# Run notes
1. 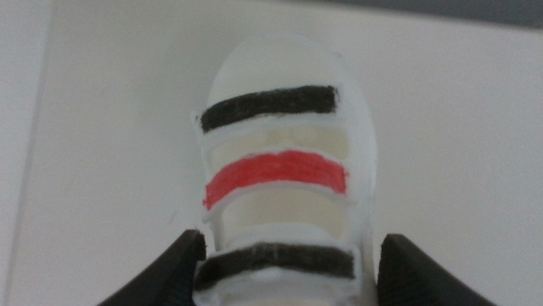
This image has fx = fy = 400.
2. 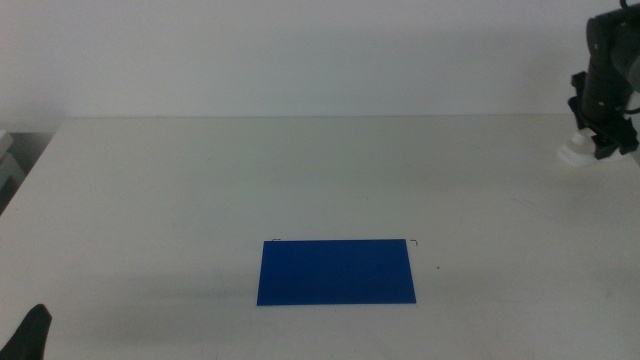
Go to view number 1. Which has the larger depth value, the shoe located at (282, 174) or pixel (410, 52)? pixel (410, 52)
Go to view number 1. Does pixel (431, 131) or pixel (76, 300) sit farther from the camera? pixel (76, 300)
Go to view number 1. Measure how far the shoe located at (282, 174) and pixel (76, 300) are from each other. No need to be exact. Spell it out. sixteen centimetres
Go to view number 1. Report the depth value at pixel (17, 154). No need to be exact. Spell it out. twenty centimetres
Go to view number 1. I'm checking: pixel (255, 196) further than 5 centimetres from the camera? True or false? true
